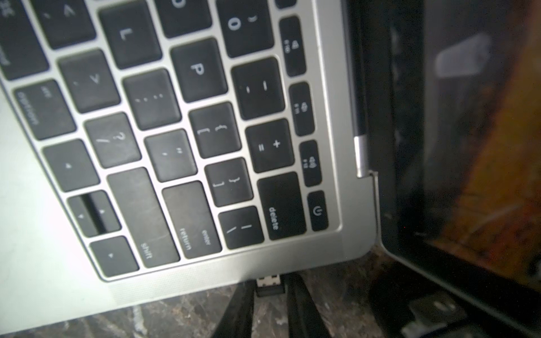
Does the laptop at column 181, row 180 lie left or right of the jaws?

Left

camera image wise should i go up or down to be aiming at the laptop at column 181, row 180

Up

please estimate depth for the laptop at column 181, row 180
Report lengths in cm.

7.5 centimetres

